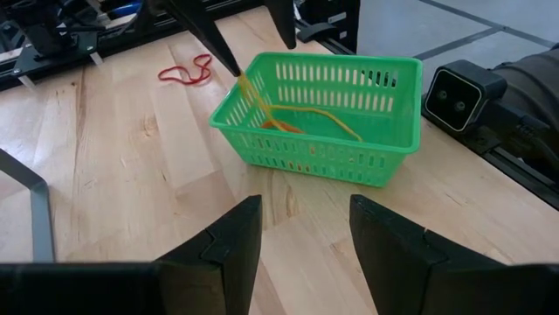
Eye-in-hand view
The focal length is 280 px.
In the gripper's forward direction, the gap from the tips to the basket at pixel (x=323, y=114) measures 19.0 cm.
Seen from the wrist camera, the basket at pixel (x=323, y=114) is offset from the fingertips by 3.2 cm to the right.
